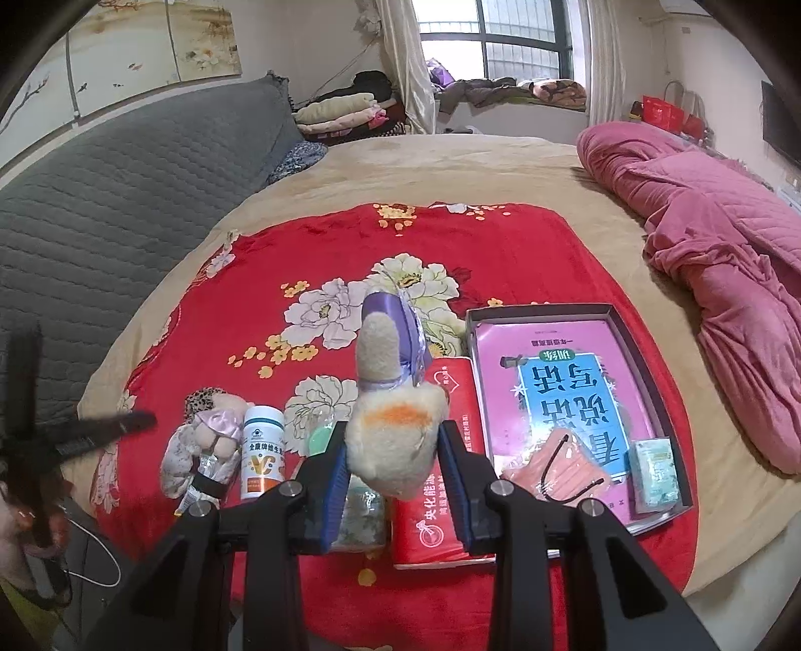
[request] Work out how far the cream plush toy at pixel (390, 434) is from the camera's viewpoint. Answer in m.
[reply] 0.108
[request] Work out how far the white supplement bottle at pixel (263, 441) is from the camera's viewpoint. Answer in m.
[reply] 0.290
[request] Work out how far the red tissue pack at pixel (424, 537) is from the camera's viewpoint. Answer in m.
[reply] 0.179
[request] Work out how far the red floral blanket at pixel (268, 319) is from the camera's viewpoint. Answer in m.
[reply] 0.484
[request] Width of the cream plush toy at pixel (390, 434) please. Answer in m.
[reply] 0.036
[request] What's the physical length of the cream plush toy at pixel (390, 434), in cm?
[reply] 7.6
